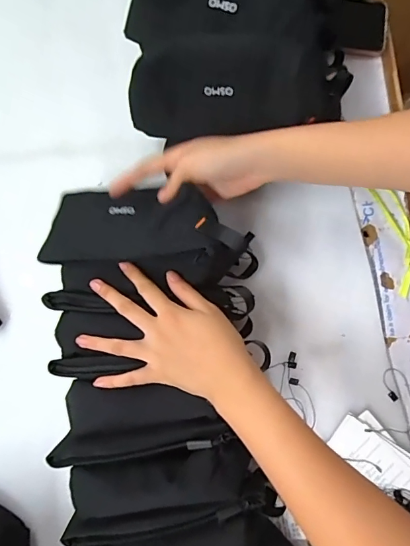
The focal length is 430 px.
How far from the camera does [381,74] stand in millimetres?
558

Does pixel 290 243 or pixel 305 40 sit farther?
pixel 290 243

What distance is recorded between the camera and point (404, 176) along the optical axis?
1.184ft

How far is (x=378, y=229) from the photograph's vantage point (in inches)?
20.51

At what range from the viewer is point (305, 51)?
370 mm

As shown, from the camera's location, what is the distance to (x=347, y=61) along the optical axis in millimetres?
558

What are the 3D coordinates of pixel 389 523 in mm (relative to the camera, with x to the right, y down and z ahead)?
(120, 163, 278)

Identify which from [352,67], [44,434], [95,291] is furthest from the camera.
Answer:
[352,67]

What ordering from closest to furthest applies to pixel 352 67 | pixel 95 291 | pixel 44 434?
pixel 95 291 → pixel 44 434 → pixel 352 67

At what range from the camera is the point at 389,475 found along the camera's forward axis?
46.0 centimetres

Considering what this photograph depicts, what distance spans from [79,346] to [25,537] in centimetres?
23.1

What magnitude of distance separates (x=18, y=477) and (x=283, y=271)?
389mm

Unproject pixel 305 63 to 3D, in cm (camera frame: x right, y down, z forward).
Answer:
(8.8, -18.3, 37.4)

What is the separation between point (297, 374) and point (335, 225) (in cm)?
18.6

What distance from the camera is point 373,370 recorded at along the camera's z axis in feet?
1.59

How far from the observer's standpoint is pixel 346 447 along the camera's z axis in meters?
0.47

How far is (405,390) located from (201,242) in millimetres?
294

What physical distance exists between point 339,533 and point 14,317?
16.43 inches

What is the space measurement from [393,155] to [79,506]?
426 mm

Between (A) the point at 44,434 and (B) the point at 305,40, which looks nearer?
(B) the point at 305,40

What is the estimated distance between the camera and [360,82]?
1.836 ft

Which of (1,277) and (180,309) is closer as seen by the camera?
(180,309)

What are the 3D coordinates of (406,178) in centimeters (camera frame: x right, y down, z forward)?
(17.1, -8.0, 36.1)
